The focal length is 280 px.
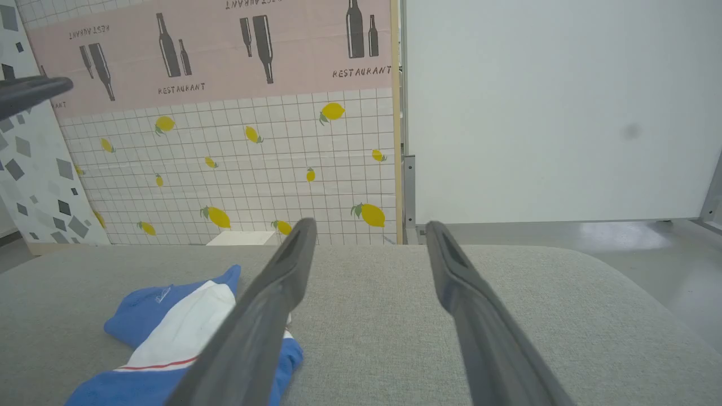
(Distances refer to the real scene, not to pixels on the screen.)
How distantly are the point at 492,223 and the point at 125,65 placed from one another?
1.45 m

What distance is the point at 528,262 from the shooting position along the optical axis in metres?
0.39

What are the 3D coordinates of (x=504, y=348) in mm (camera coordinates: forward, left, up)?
(61, -31, -32)

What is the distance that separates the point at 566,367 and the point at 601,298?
126 mm

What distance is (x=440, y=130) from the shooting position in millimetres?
1006

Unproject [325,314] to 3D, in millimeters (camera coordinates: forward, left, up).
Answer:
(316, 40, -129)

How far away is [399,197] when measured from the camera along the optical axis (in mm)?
939

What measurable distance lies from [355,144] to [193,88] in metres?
0.56

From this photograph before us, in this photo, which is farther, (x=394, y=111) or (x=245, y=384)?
(x=394, y=111)

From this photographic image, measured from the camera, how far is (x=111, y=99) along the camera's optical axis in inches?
36.71

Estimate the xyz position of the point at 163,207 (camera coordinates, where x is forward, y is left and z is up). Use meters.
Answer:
(1.075, 0.772, -0.022)

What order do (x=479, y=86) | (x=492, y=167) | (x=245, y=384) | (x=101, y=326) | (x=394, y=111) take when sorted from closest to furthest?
1. (x=245, y=384)
2. (x=101, y=326)
3. (x=394, y=111)
4. (x=479, y=86)
5. (x=492, y=167)

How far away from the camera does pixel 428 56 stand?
0.92 meters

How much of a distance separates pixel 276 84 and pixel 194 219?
0.62 m

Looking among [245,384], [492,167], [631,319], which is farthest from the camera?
[492,167]

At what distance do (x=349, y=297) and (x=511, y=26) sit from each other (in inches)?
38.59

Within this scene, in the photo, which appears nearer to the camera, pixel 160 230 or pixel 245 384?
pixel 245 384

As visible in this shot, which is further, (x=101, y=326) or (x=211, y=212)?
(x=211, y=212)

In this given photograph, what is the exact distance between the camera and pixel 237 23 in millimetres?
805

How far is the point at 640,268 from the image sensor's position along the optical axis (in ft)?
3.04

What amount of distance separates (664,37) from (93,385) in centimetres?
147.2

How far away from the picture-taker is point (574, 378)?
0.22 metres

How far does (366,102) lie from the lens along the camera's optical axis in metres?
0.84
